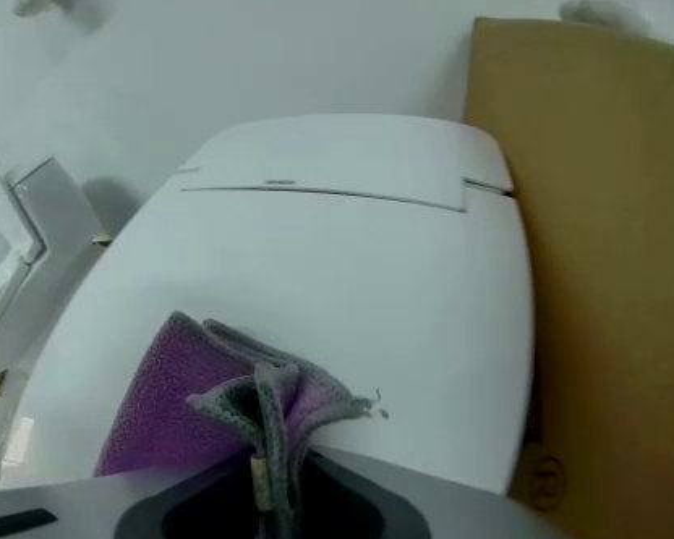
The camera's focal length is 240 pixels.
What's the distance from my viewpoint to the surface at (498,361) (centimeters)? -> About 12.1 centimeters from the camera.
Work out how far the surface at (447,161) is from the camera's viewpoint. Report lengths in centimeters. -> It's roughly 24.4 centimeters from the lens.
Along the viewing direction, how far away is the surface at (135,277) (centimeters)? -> Around 17.3 centimeters.
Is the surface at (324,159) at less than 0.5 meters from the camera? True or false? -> true
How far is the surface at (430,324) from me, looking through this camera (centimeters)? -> I'd say 13.6 centimeters.
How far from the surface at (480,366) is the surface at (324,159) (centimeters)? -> Straight line: 22.9 centimeters.
